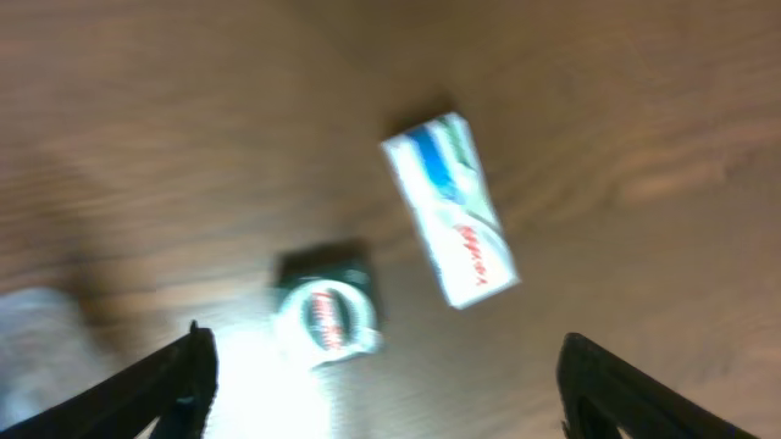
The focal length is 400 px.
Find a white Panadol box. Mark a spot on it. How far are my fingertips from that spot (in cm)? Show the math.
Where the fingertips would meet: at (386, 363), depth ≈ 9.5 cm
White Panadol box: at (432, 156), depth ≈ 24.7 cm
Ahead = object depth - fingertip depth = 24.7 - 9.5 = 15.2 cm
Right of the fingertips ≈ 2.9 cm
Down from the fingertips ≈ -7.3 cm
Distance = √(ahead² + right² + down²) = √(15.2² + 2.9² + (-7.3)²) = 17.1 cm
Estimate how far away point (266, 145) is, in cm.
26.1
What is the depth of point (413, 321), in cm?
29.6
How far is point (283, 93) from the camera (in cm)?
25.7
